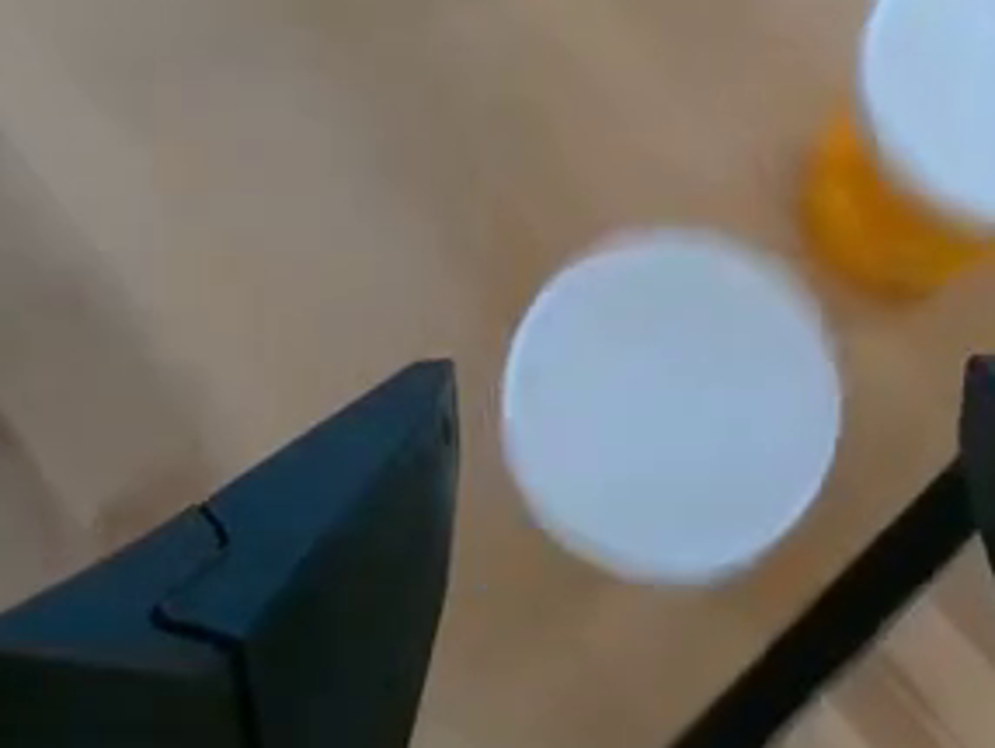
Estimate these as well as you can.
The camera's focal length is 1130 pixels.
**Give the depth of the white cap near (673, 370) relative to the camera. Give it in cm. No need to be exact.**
That's 15 cm.

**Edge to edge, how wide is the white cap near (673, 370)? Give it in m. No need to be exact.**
0.04 m or so.

